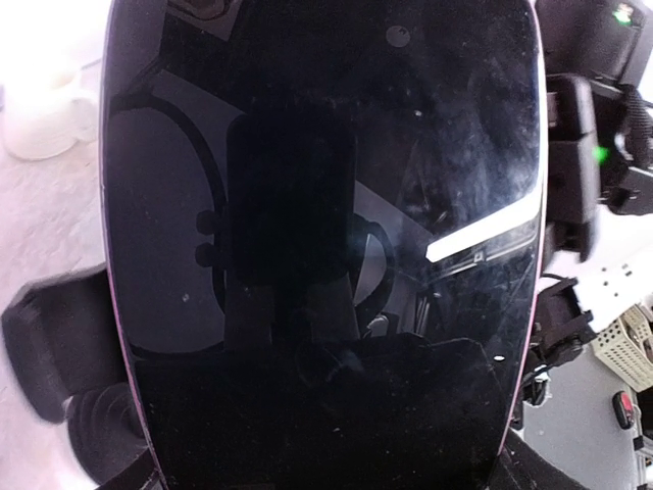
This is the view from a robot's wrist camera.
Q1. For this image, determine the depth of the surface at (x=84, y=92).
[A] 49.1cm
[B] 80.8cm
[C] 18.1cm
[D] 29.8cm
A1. [D] 29.8cm

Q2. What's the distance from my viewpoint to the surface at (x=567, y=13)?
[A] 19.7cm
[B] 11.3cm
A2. [B] 11.3cm

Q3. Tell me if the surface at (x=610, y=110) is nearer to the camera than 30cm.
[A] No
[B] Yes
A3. [B] Yes

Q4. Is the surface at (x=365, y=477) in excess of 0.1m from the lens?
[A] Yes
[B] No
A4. [B] No

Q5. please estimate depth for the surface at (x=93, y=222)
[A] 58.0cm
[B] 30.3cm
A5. [B] 30.3cm

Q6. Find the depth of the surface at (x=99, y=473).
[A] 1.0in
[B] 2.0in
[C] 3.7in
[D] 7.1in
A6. [D] 7.1in

